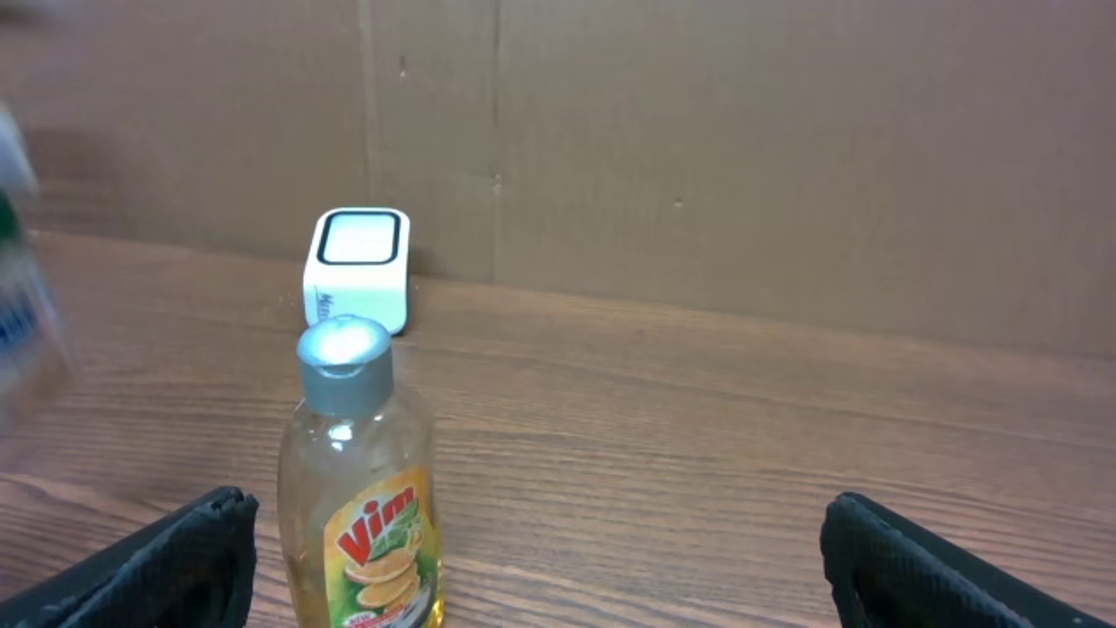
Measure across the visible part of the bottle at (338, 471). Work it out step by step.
Physical size ~ 5.5 cm
Endpoints: (279, 471), (431, 471)
Apparent size = 431 - 279 = 152 px
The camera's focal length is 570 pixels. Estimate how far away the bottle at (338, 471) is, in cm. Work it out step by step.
Depth = focal length * physical size / apparent size = 570 * 5.5 / 152 = 20.6 cm
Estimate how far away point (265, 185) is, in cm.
66.3
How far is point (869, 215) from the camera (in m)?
0.55
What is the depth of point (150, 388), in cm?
43.1
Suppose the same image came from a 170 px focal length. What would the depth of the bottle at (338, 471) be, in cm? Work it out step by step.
Depth = focal length * physical size / apparent size = 170 * 5.5 / 152 = 6.2 cm
